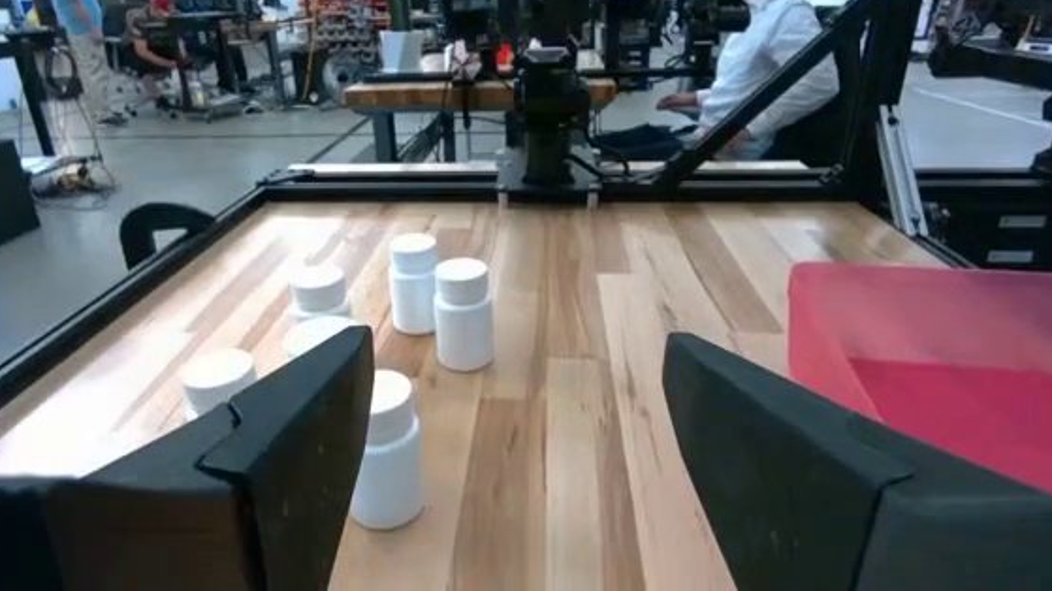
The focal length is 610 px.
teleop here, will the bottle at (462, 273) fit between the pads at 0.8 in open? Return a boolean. false
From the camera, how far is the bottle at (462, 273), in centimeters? approximately 41.0 cm
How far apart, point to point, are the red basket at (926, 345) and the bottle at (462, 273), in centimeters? approximately 31.5 cm
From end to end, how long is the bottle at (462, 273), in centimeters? approximately 7.8 cm
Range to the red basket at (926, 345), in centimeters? approximately 40.3 cm
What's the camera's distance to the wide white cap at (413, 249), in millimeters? approximately 456 mm
